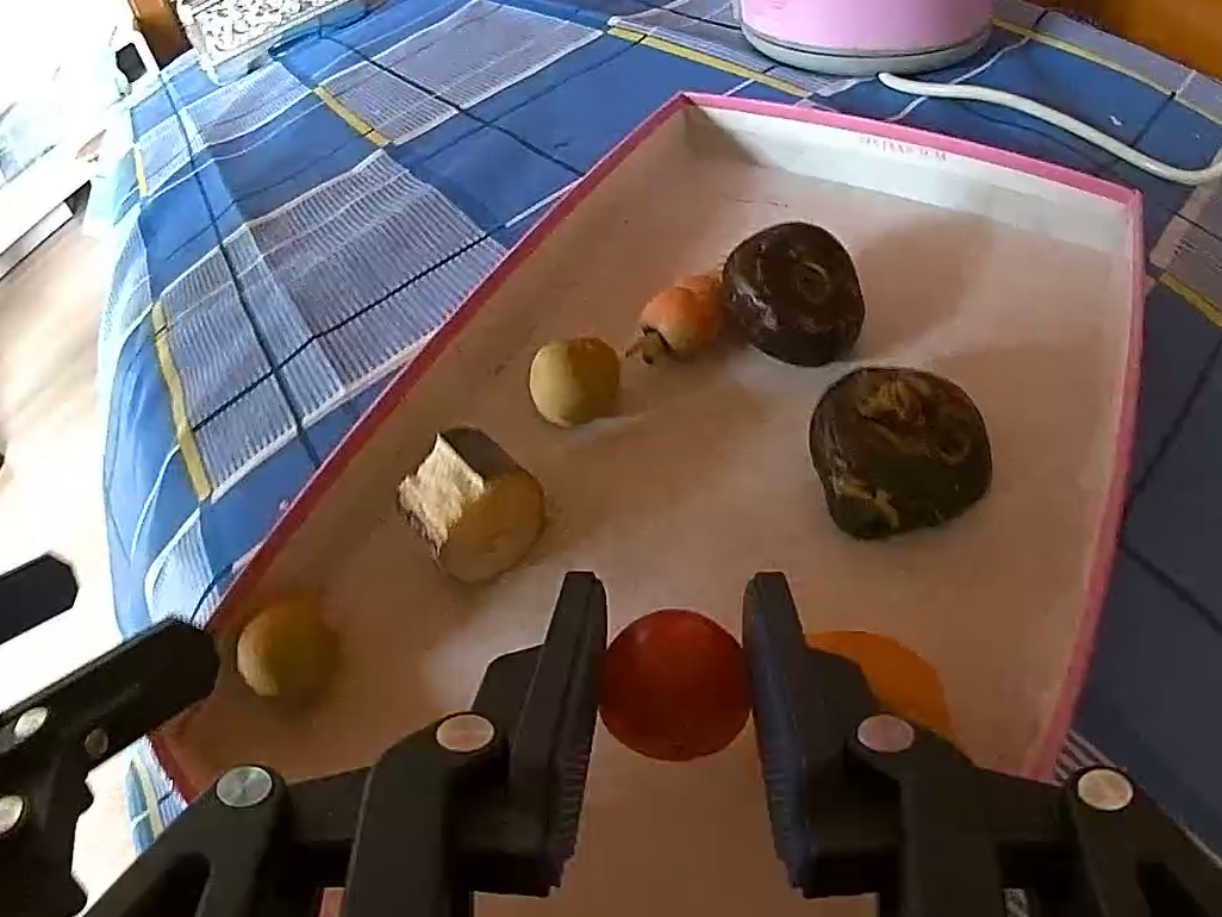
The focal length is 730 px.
(1) A point one quarter of the way from the small orange-pink fruit @ 684,318 toward the cut chunk lies on which side of the small orange-pink fruit @ 684,318, right or left?
Solution: left
(2) Would it be false to say the cut chunk is to the left of the small orange-pink fruit @ 684,318 from the camera's view?
Solution: no
(3) If a marble started at the pink-rimmed tray @ 1118,401 and rolled straight toward the right edge of the photo, would it cross the photo's centre line?
Solution: no
(4) Would choosing the yellow-brown fruit @ 287,648 be an error if the request was for whichever of the yellow-brown fruit @ 287,648 and the tan ball is further left in the image?
Solution: no
(5) The pink-rimmed tray @ 1118,401 lands on which side, left or right, if the image is flipped side-to-side?
Solution: left
(6) After the wrist spins the camera half a turn around its viewing axis, where would the tan ball be relative to the yellow-brown fruit @ 287,648: right or left?
Solution: left
